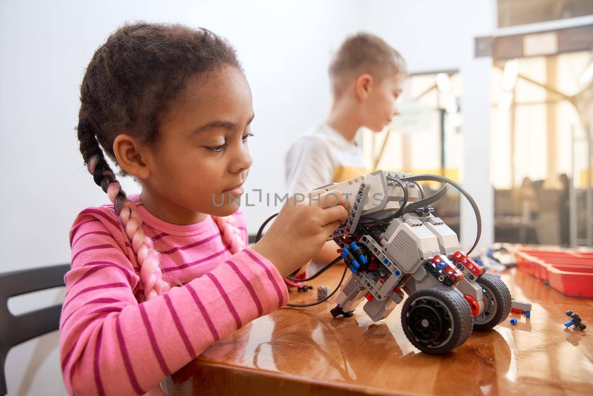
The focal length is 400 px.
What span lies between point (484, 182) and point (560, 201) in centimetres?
59

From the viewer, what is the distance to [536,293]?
30.9 inches

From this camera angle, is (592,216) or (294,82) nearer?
(294,82)

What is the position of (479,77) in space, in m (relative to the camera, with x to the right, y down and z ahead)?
(1.39, -0.92, 3.00)

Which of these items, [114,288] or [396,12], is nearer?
[114,288]

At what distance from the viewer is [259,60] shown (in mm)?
1551

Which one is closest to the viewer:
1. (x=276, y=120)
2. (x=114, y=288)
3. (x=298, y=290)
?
(x=114, y=288)

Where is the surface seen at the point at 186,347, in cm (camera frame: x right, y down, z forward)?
(-12, 17, 45)

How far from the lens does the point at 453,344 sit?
1.48ft

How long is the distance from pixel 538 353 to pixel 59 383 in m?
0.93

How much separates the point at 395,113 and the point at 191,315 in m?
1.16

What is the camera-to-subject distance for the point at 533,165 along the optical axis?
305cm

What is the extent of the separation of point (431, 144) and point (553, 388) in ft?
9.44

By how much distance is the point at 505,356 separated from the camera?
47cm

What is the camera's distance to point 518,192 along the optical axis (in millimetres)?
3049

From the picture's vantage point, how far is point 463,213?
2.98 metres

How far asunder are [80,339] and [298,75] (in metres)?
1.79

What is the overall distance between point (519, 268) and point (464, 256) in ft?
2.16

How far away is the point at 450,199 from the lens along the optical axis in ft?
9.89

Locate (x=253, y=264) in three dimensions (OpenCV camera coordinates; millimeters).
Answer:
(-57, 87, 520)

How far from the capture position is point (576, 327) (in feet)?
1.88

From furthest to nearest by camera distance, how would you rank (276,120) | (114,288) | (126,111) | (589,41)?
(589,41), (276,120), (126,111), (114,288)

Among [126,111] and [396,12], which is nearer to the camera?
[126,111]
